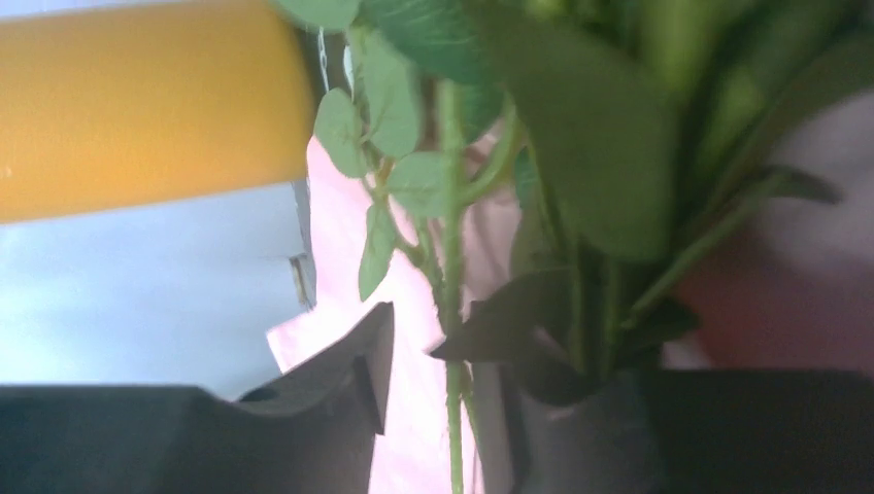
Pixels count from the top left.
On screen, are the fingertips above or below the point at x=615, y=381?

above

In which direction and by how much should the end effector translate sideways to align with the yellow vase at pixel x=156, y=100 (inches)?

left: 5.8

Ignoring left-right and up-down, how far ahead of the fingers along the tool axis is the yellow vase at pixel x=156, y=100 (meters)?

0.136

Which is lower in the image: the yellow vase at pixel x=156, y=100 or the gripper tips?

the gripper tips

